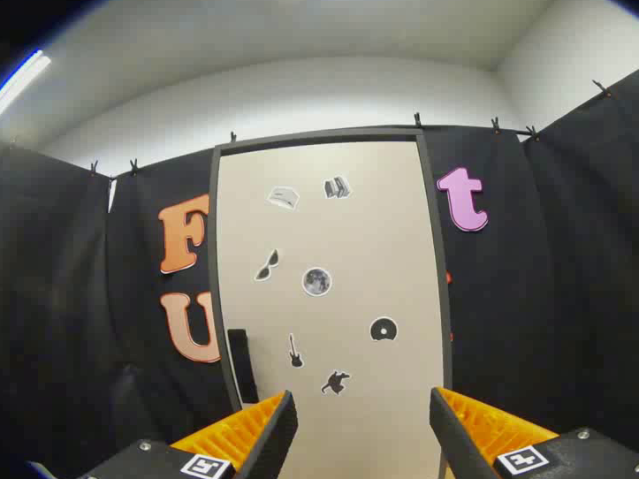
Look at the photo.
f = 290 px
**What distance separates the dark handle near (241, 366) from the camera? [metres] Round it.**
0.38 metres

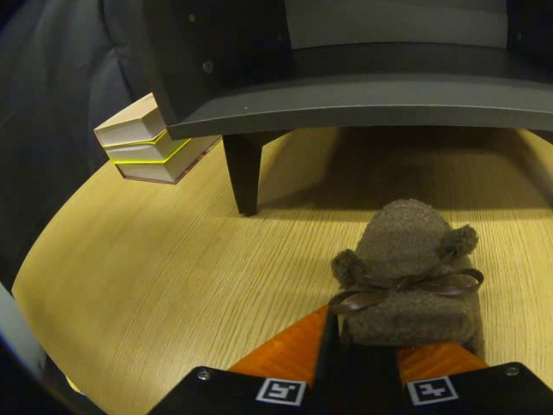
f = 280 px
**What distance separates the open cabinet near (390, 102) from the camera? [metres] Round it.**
0.13 metres

